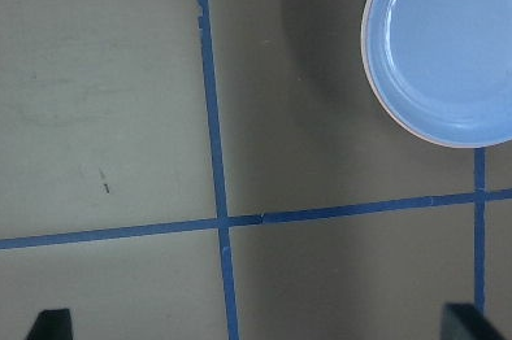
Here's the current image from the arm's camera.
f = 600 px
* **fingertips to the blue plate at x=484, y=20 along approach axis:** 37.7cm.
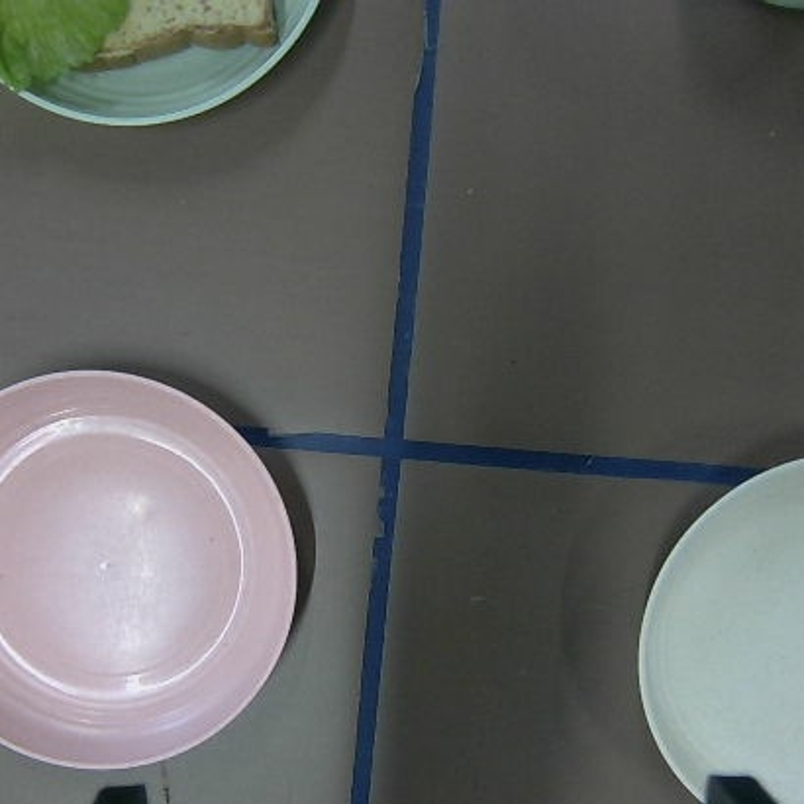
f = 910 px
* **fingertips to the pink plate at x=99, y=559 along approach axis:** 31.6cm.
